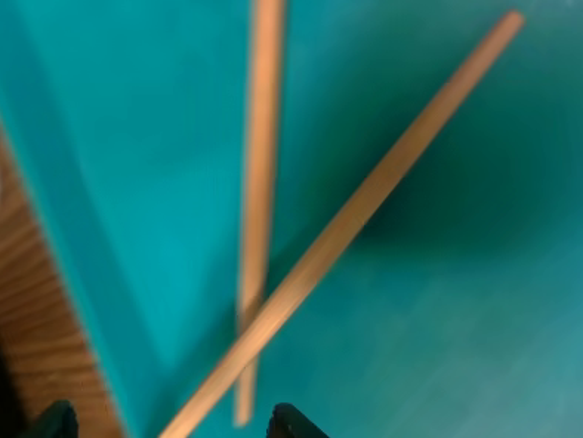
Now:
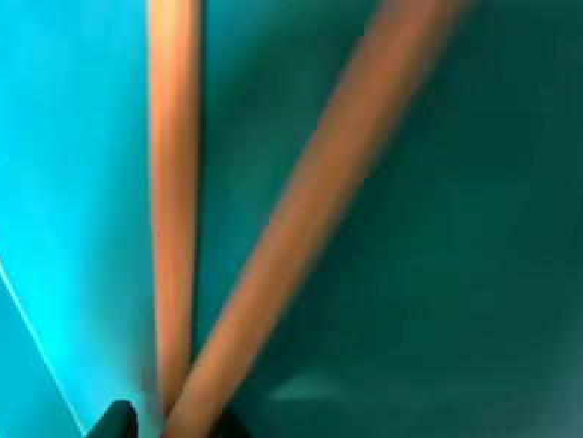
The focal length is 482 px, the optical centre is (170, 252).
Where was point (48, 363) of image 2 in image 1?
[146, 329]
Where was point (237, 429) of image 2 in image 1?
on the gripper
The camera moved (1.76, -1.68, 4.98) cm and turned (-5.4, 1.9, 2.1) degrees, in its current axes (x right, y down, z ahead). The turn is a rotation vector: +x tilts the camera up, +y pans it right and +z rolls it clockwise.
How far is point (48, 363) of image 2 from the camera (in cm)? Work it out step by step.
In image 1: (146, 329)
Lens distortion: small
With the camera's turn undone = (146, 329) rotated by (5.4, -1.9, -2.1) degrees = (132, 284)
Parallax in x = 132 - 48 = 84 px
Pixels from centre = 132 - 170 = -38 px
Depth = (focal length × move right - pixels from centre × move ahead) / parallax = (482 × 1.76 - (-38) × 4.98) / 84 = (848.32 - (-189.24)) / 84 = 1037.56 / 84 = 12.4 cm
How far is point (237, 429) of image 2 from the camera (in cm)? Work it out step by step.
In image 1: it moves with the camera, so can't triangulate
Depth ≈ 7.9 cm
